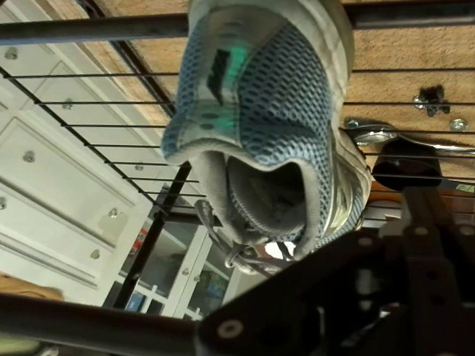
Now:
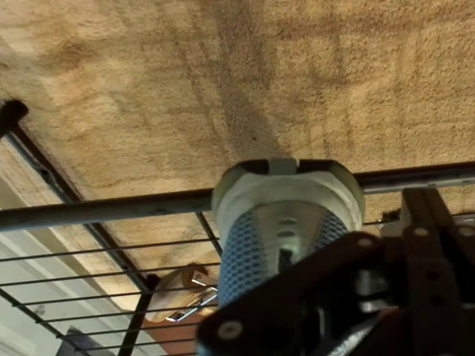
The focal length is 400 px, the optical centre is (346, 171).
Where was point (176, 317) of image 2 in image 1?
hidden
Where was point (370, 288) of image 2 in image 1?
on the gripper
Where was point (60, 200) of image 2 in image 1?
[89, 14]
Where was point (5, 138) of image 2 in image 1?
out of view
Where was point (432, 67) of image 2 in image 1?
out of view
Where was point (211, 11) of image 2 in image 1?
out of view
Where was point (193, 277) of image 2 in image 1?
hidden
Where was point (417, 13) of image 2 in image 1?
out of view
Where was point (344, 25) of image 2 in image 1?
out of view
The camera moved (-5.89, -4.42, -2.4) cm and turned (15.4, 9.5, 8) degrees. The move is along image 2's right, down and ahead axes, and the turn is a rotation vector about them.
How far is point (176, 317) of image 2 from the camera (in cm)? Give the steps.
Same point in image 1: hidden, so can't triangulate
Depth by eye ≈ 55.6 cm
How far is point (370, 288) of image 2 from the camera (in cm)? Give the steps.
Same point in image 1: it moves with the camera, so can't triangulate
Depth by eye ≈ 12.3 cm
